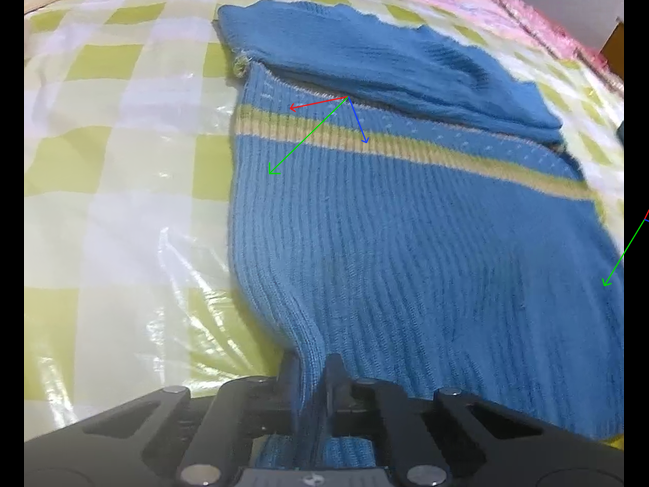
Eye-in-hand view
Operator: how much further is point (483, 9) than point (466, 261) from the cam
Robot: 20.7 in
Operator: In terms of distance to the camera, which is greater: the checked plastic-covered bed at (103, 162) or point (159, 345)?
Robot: the checked plastic-covered bed at (103, 162)
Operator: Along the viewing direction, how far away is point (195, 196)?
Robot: 8.0 in
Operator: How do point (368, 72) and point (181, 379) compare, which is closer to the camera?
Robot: point (181, 379)
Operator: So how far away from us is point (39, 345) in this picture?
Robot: 5.4 in
